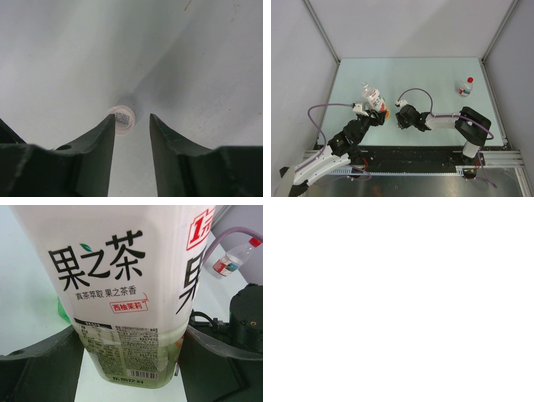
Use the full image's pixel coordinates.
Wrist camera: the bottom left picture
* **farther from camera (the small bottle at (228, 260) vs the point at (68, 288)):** small bottle at (228, 260)
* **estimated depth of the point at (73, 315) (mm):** 90
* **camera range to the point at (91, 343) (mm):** 106
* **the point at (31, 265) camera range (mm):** 353
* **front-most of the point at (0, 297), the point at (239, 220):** point at (0, 297)
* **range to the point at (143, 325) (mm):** 86
